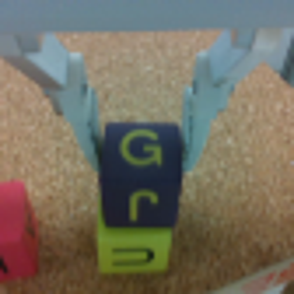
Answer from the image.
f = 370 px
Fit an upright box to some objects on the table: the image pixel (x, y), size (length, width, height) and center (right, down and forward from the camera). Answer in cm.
- yellow-green letter block: [120, 250], [3.6, 1.5, 3.5], [-0.7, 5.3, 18.5] cm

